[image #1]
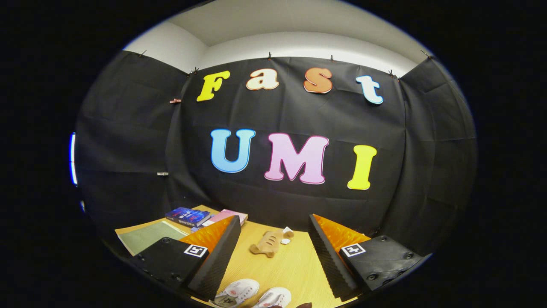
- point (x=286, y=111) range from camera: 78 centimetres.
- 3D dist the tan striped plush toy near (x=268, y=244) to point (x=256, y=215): 36 centimetres.
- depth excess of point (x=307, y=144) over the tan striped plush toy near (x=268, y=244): 27 centimetres.
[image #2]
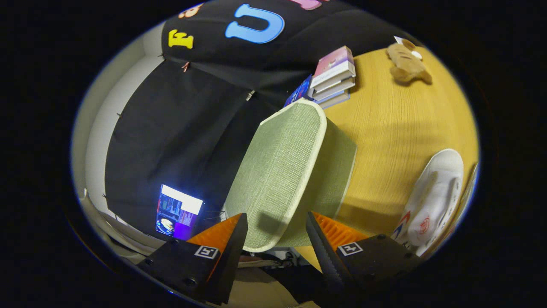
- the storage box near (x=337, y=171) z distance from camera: 23 centimetres.
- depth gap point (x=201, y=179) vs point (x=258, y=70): 20 centimetres.
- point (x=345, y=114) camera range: 34 centimetres.
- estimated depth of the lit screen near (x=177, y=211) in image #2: 75 centimetres.
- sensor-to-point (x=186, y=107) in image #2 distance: 87 centimetres.
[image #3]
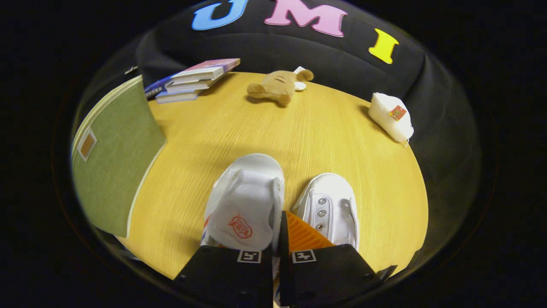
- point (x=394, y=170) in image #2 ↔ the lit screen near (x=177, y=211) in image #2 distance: 117 centimetres.
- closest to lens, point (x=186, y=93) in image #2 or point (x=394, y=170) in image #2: Point (x=394, y=170) in image #2.
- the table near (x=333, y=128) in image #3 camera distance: 30 centimetres.
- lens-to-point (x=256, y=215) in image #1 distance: 83 centimetres.
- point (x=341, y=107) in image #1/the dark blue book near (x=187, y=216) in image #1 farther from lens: Point (x=341, y=107) in image #1.
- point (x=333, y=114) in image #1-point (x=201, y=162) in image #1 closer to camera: Point (x=333, y=114) in image #1.
